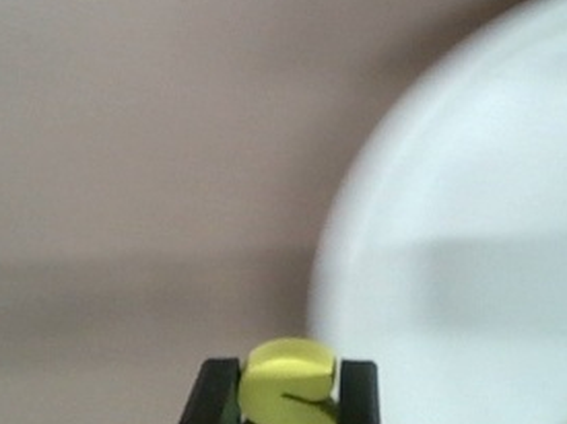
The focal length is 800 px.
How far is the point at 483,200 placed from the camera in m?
0.23

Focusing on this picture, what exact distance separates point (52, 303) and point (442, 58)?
13.7 centimetres

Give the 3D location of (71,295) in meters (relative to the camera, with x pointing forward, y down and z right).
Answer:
(0.250, 0.024, -0.063)

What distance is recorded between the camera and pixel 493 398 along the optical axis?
9.98 inches

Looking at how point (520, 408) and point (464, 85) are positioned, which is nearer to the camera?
point (464, 85)

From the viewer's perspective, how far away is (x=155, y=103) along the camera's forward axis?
0.23 meters

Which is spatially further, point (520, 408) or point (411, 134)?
point (520, 408)

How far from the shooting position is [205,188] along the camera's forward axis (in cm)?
23.5

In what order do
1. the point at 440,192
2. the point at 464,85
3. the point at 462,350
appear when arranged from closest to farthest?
the point at 464,85 < the point at 440,192 < the point at 462,350

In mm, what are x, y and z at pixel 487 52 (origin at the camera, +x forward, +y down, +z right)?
(195, -40, 52)

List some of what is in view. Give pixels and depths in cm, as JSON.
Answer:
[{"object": "yellow foam letter", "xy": [289, 402], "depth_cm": 15.2}]

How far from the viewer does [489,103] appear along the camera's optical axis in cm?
21.2

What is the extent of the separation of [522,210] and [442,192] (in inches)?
1.00

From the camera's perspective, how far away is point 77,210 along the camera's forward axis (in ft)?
0.78

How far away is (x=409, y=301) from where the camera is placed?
23.9cm

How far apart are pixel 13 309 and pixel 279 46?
0.12 metres

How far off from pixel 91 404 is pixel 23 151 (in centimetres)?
8.5

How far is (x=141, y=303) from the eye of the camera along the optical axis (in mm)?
250
